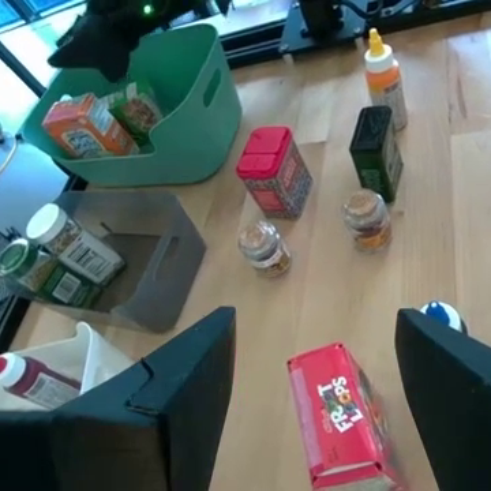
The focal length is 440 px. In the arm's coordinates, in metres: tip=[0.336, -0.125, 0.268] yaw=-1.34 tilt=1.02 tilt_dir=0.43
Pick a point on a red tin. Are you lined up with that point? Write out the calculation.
Red tin: at (274, 171)
Spot straight below the gripper: (392, 463)
Error right in the picture ≈ -0.073 m
Error up in the picture ≈ 0.273 m
Picture right, in the arm's axes = (cos(yaw), sin(yaw)) = (cos(-1.34), sin(-1.34)) = (0.229, -0.973)
Picture up, in the arm's axes = (-sin(yaw), cos(yaw)) = (0.973, 0.229)
Move = error right * picture right + error up * picture up = -0.073 * (0.229, -0.973) + 0.273 * (0.973, 0.229) = (0.249, 0.134) m
Goal = tip + move = (0.336, -0.125) + (0.249, 0.134) = (0.585, 0.009) m
Distance to move = sqrt(0.249^2 + 0.134^2) = 0.283 m
Lined up (within 0.02 m)? 0.283 >= 0.02, so no
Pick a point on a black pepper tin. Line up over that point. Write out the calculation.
Black pepper tin: at (375, 153)
Spot straight below the gripper: (392, 463)
Error right in the picture ≈ 0.025 m, after correcting for the viewing angle (in raw pixels, the point is left of the landing spot)
Error up in the picture ≈ 0.259 m
Picture right, in the arm's axes = (cos(yaw), sin(yaw)) = (cos(-1.34), sin(-1.34)) = (0.229, -0.973)
Picture up, in the arm's axes = (-sin(yaw), cos(yaw)) = (0.973, 0.229)
Move = error right * picture right + error up * picture up = 0.025 * (0.229, -0.973) + 0.259 * (0.973, 0.229) = (0.258, 0.035) m
Goal = tip + move = (0.336, -0.125) + (0.258, 0.035) = (0.594, -0.090) m
Distance to move = sqrt(0.258^2 + 0.035^2) = 0.260 m
Already lined up (within 0.02 m)? 0.260 >= 0.02, so no
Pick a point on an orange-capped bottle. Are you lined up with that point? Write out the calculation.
Orange-capped bottle: at (382, 79)
Spot straight below the gripper: (392, 463)
Error right in the picture ≈ 0.047 m, after correcting for the viewing angle (in raw pixels, the point is left of the landing spot)
Error up in the picture ≈ 0.360 m
Picture right, in the arm's axes = (cos(yaw), sin(yaw)) = (cos(-1.34), sin(-1.34)) = (0.229, -0.973)
Picture up, in the arm's axes = (-sin(yaw), cos(yaw)) = (0.973, 0.229)
Move = error right * picture right + error up * picture up = 0.047 * (0.229, -0.973) + 0.360 * (0.973, 0.229) = (0.361, 0.037) m
Goal = tip + move = (0.336, -0.125) + (0.361, 0.037) = (0.697, -0.088) m
Distance to move = sqrt(0.361^2 + 0.037^2) = 0.363 m
Lined up (within 0.02 m)? 0.363 >= 0.02, so no
